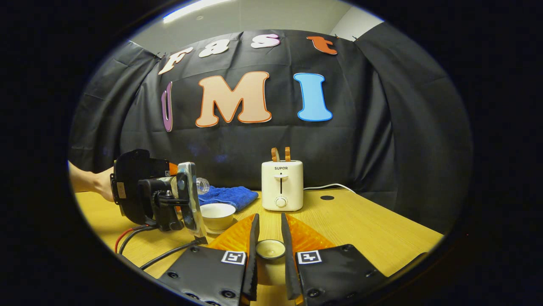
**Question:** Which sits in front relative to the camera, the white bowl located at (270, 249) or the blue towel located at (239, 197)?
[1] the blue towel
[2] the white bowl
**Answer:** [2] the white bowl

